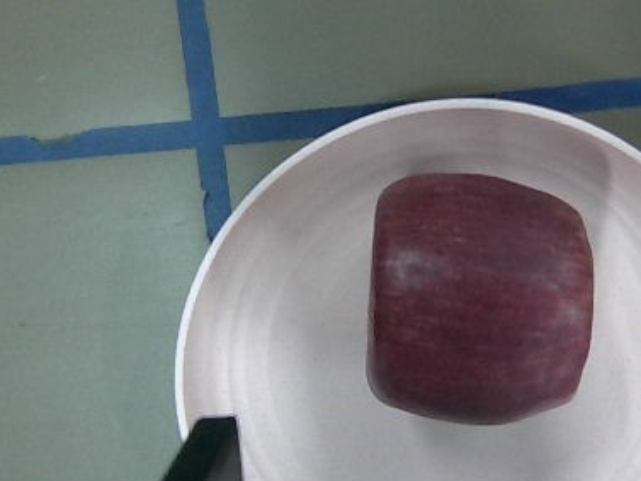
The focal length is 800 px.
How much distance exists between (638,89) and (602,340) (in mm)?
91

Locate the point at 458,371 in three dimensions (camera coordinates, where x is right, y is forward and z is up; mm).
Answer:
(37, 212, -35)

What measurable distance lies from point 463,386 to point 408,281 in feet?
0.110

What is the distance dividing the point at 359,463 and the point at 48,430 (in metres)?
0.120

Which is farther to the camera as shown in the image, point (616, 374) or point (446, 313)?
point (616, 374)

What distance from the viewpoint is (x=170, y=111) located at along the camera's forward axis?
0.287m

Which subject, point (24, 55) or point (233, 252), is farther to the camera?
point (24, 55)

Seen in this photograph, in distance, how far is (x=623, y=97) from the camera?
266 mm

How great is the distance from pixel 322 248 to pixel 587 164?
9.6 centimetres

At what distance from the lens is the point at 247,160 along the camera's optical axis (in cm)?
28.7

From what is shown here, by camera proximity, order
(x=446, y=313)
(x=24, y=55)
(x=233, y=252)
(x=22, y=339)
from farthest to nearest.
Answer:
(x=22, y=339) → (x=24, y=55) → (x=233, y=252) → (x=446, y=313)

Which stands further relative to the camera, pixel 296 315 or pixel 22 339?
pixel 22 339

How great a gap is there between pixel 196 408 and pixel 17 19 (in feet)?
0.481

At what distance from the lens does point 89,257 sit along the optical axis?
0.302 metres

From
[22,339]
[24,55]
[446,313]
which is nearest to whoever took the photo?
[446,313]

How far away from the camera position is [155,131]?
289mm

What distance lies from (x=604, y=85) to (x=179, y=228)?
0.159m

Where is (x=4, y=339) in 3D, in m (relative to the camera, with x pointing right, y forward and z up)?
(-0.117, 0.313, -0.037)

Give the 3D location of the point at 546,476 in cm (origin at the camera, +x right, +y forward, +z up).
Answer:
(8.5, 29.3, -9.0)

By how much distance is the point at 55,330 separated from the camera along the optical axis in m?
0.310

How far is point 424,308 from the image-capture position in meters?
0.209

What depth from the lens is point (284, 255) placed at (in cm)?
28.1

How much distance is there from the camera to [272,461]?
0.297 metres
